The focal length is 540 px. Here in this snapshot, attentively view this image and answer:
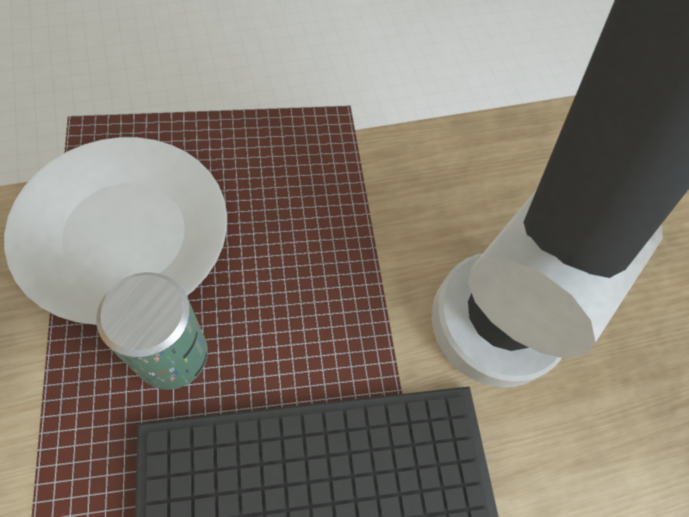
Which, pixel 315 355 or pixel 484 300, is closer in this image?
pixel 484 300

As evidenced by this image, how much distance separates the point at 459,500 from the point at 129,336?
0.304 meters

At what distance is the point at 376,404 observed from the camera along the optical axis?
49.5cm

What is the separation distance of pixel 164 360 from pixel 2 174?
150.4cm

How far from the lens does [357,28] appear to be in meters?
2.000

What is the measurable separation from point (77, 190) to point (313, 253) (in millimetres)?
252

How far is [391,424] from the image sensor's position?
489 mm

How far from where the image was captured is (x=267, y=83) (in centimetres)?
184.6

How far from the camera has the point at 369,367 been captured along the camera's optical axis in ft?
1.716

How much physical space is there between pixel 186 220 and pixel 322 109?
0.214m

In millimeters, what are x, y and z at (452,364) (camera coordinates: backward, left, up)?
(-529, -105, -103)

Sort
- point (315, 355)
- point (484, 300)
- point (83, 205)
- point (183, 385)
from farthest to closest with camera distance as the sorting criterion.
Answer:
point (83, 205) → point (315, 355) → point (183, 385) → point (484, 300)

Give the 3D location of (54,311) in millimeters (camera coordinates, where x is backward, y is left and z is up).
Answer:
(-490, 262, -48)

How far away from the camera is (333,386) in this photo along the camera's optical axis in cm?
51.2

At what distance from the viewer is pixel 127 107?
1.744m

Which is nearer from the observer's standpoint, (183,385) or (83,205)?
(183,385)

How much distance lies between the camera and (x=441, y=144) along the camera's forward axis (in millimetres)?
647

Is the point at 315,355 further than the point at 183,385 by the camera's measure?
Yes

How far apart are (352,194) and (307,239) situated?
0.251 feet

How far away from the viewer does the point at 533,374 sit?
50.2 centimetres

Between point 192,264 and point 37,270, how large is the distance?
14.2 centimetres

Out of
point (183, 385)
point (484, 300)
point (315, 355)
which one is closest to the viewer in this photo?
point (484, 300)

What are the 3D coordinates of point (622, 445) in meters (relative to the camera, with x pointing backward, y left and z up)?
(-0.517, -0.264, -0.178)
